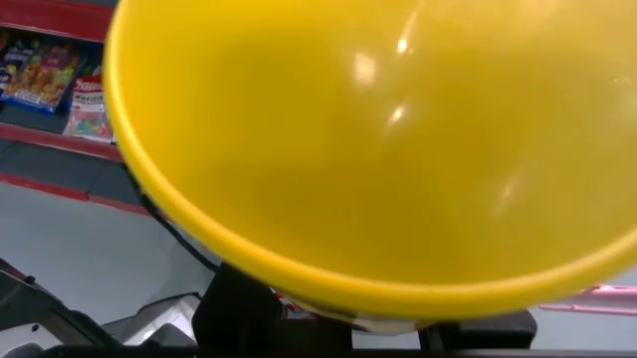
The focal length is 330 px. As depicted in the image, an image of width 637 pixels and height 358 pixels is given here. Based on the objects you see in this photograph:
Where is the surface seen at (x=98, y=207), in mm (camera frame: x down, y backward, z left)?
(104, -1202, 805)

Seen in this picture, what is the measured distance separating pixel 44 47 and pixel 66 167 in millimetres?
517

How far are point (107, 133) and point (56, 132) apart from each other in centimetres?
13.7

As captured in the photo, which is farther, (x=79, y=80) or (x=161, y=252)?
(x=161, y=252)

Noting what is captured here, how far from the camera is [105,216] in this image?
3.894ft

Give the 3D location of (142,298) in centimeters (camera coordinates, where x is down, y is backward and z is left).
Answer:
(38.7, -105.3, 56.1)

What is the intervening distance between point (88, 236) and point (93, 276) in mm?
155

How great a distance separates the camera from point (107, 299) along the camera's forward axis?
3.471 ft

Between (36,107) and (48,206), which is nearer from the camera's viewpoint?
(36,107)

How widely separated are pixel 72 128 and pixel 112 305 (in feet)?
1.950

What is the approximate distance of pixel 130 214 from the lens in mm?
1183

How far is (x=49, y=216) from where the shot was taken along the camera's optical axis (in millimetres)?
1203

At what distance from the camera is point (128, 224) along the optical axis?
116.7 cm

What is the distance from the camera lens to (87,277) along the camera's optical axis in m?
1.095

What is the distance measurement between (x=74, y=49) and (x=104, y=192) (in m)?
0.520

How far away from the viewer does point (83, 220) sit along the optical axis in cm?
118.7

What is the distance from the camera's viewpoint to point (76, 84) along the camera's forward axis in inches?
32.92

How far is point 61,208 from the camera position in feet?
3.973

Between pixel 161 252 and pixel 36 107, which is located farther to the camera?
pixel 161 252

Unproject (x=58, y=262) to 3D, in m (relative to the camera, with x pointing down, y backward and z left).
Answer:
(0.287, -1.129, 0.895)

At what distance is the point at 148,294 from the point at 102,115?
594 millimetres
